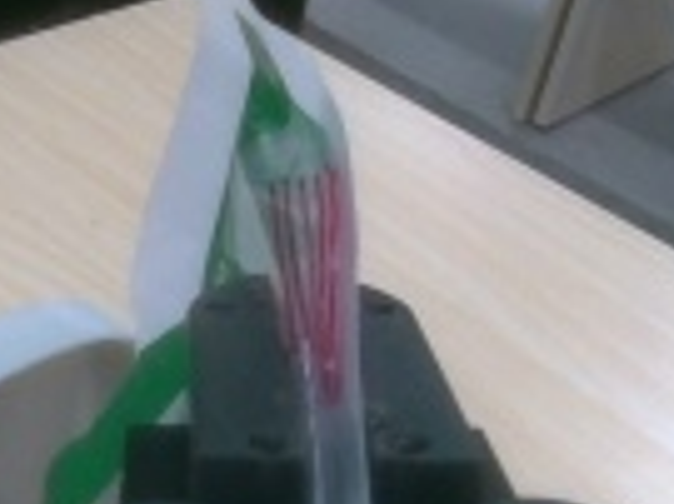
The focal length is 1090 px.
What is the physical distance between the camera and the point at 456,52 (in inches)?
86.29

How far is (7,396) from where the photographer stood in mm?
135

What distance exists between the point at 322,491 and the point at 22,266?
1.195 feet

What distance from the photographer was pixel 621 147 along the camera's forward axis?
2.02m

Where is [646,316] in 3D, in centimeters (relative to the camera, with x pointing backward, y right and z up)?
(-47.7, 12.8, -2.8)

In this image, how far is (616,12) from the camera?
191.6 cm

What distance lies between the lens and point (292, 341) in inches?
3.80

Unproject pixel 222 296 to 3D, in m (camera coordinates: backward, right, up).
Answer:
(-0.112, -0.012, -0.005)

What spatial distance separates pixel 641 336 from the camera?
46.6cm

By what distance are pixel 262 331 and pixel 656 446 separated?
343mm

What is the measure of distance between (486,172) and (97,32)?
8.71 inches

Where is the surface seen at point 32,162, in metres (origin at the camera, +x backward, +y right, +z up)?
(-0.480, -0.138, 0.041)

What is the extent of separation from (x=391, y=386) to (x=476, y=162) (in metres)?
0.47

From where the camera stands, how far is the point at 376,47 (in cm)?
215.3

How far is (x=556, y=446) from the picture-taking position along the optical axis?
1.324ft

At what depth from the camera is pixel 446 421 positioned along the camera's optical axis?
0.288 ft
